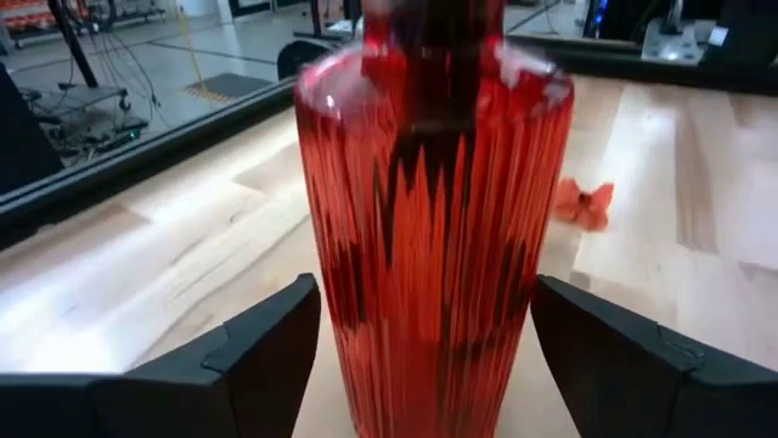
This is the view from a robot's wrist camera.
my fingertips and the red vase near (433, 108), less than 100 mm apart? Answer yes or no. Yes
